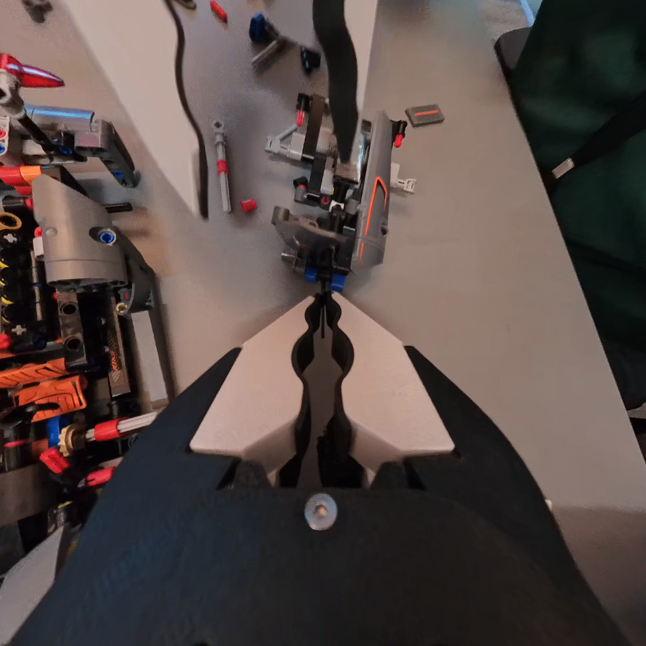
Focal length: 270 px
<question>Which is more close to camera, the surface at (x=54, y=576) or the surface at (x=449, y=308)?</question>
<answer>Between the surface at (x=54, y=576) and the surface at (x=449, y=308), the one that comes first in depth is the surface at (x=54, y=576).</answer>
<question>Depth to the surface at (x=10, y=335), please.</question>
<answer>The range from the camera to the surface at (x=10, y=335) is 106 millimetres.</answer>
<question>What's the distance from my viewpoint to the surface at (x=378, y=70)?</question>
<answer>The surface at (x=378, y=70) appears at a camera distance of 227 millimetres.</answer>
